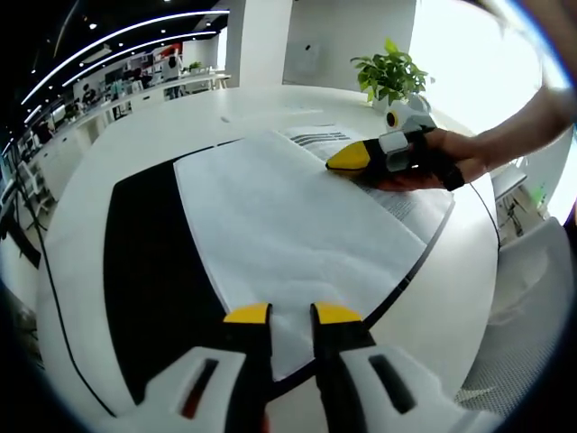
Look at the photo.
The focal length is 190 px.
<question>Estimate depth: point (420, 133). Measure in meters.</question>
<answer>0.179</answer>
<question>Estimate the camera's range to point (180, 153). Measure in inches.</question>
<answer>10.4</answer>
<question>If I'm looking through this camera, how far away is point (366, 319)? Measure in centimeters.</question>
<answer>11.9</answer>
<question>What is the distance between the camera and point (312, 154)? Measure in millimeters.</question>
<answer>263</answer>
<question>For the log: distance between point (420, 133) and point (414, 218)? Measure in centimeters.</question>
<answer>10.8</answer>
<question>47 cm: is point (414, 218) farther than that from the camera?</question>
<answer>No.</answer>
